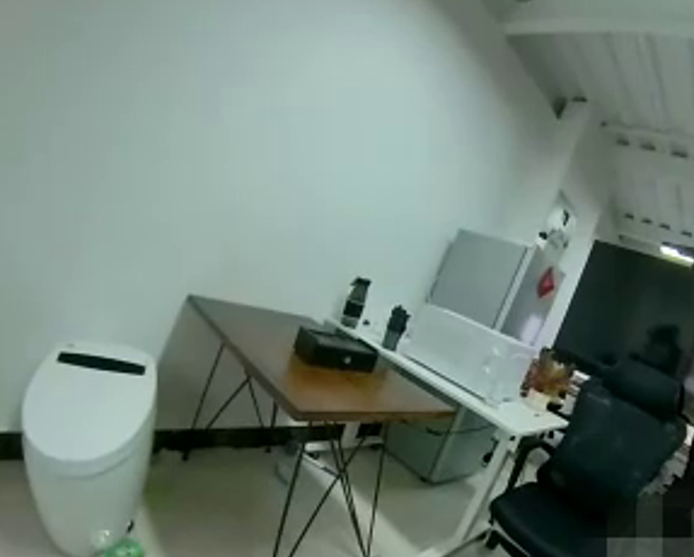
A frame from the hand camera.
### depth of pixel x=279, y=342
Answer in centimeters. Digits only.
124.8

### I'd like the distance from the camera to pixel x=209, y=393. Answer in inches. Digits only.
63.2

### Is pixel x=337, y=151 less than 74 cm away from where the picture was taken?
no

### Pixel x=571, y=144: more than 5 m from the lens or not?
no

